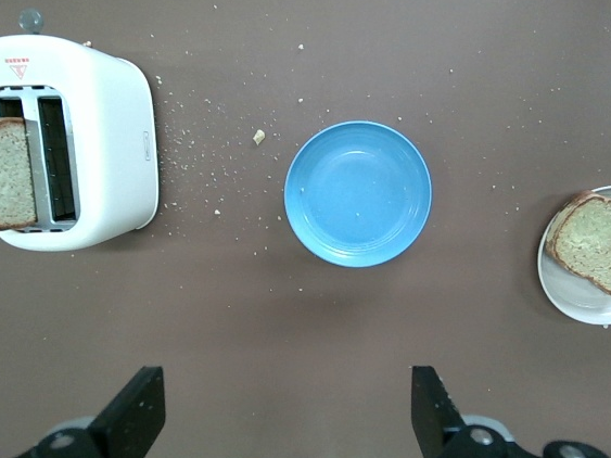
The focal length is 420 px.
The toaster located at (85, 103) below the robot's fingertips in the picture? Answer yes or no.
no
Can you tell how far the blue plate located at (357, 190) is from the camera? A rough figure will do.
roughly 58cm
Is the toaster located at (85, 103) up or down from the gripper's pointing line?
up
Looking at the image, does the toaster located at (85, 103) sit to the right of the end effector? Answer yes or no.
no
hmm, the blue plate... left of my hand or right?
right
